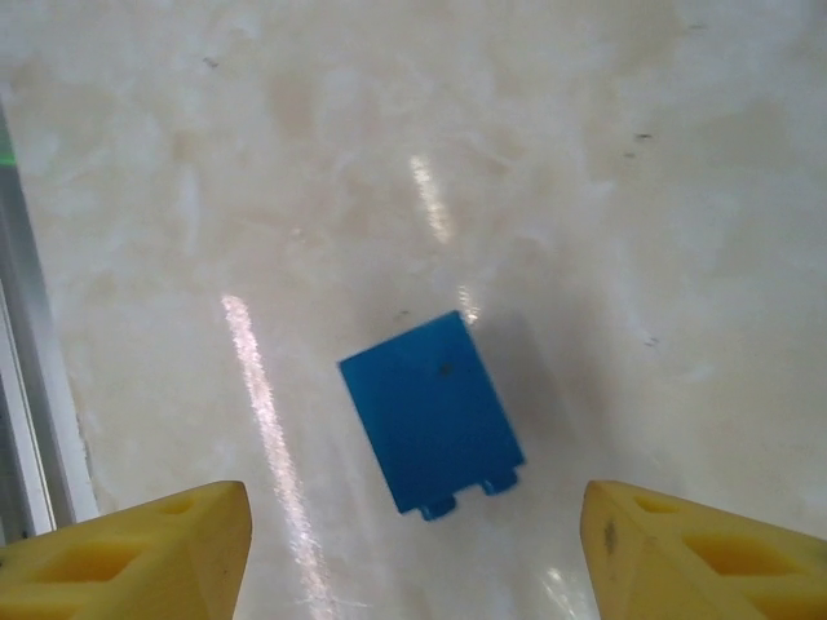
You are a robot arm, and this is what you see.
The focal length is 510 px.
Query: Compared to 4.8 centimetres, is the single blue lego at pixel [430, 413] wider? Reply YES or NO.
Result: NO.
Query: From where this photo was taken, how far away is the single blue lego at pixel [430, 413]? Round it. Say it as you would aloud.
Result: Twelve centimetres.
Query: i need the depth for the aluminium rail at pixel [26, 388]
Round it. Say it as you would aloud.
Result: Sixteen centimetres.
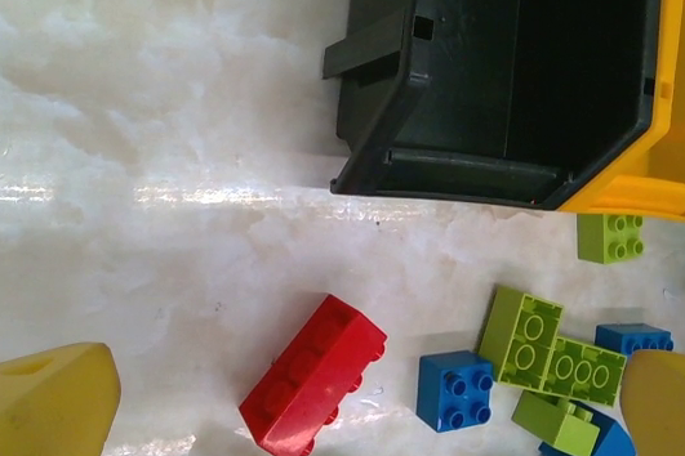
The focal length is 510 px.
Query: Compared to 2 centimetres, is the red brick at pixel [312, 378] wider? Reply YES or NO.
Result: YES.
Query: From where this photo was taken, how far away is the black bin at pixel [503, 30]? Round it. Say it as you would aloud.
Result: Twenty-seven centimetres.
Query: i need the depth for the table at pixel [116, 68]
Round it. Say it as you would aloud.
Result: Nineteen centimetres.
